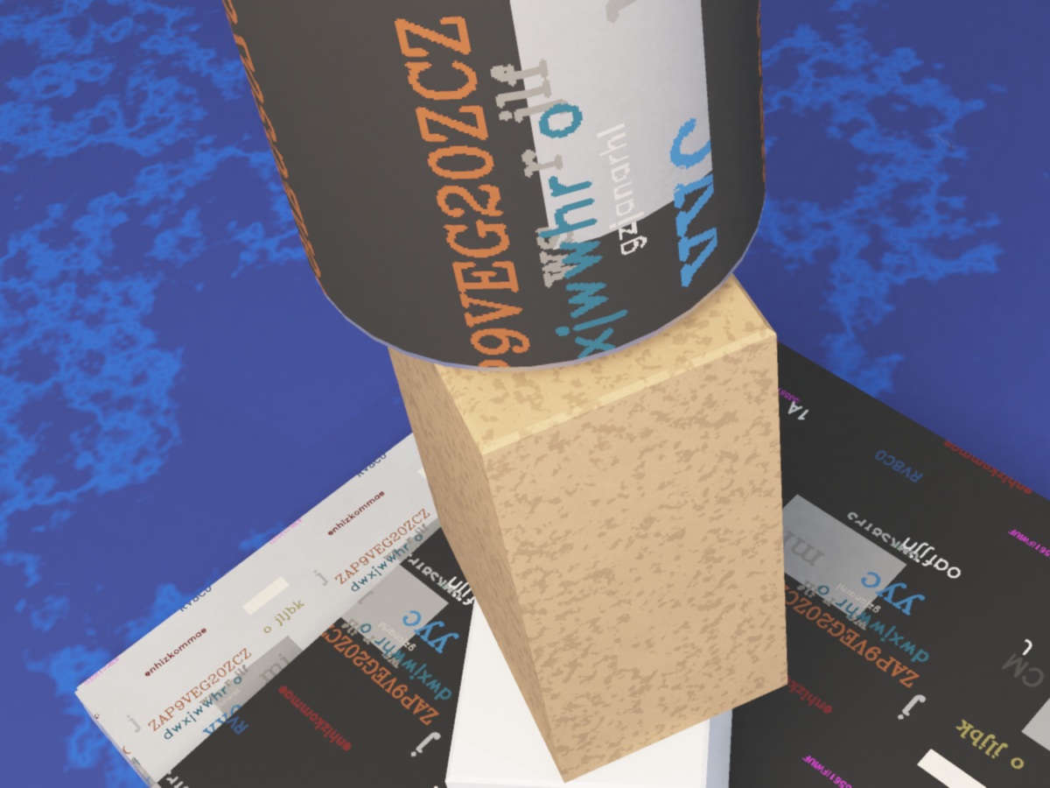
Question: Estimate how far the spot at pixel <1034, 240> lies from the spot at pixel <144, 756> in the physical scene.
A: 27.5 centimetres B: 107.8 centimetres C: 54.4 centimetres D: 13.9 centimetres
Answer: A

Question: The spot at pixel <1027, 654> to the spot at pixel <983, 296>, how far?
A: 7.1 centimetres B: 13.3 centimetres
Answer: B

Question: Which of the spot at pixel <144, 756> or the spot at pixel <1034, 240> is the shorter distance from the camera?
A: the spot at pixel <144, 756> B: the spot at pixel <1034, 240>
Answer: A

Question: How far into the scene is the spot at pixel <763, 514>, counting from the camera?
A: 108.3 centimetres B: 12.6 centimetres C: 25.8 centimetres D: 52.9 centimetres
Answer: C

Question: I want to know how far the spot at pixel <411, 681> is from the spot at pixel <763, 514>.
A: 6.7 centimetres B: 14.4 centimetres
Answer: B

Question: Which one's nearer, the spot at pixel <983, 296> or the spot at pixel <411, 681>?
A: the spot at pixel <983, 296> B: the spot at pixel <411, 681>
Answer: B

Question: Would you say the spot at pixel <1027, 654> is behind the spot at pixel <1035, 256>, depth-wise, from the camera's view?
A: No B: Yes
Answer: A

